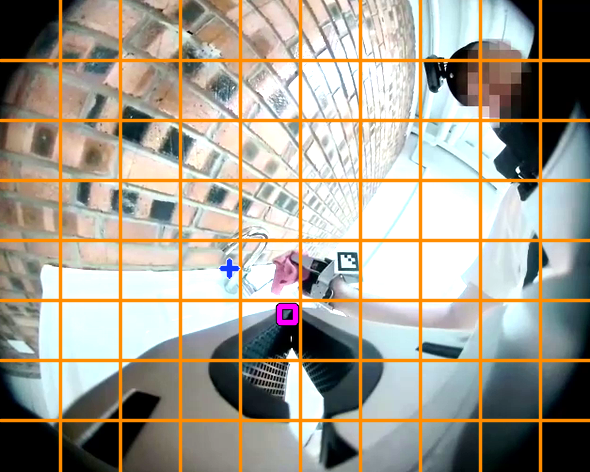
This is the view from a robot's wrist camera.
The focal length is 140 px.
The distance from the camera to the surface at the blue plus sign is 0.467 m.
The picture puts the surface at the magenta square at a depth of 0.077 m.
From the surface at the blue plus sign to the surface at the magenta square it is 0.457 m.
